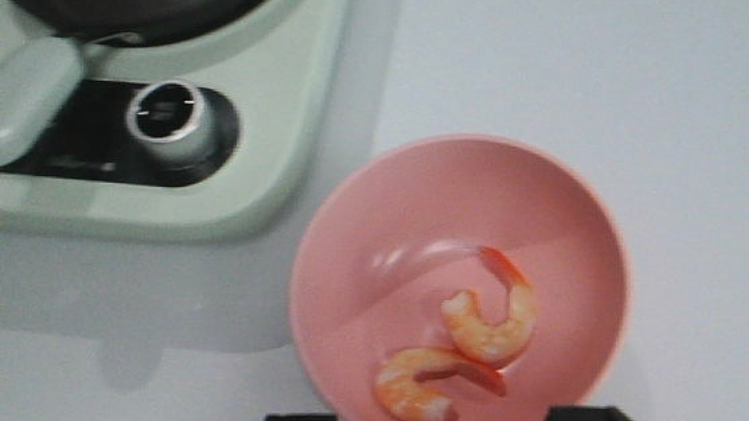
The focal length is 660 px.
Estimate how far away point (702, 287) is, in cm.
31.3
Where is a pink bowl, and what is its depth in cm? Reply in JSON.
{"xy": [386, 246], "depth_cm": 30.4}
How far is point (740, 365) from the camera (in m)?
0.299
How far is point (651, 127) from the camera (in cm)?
34.6
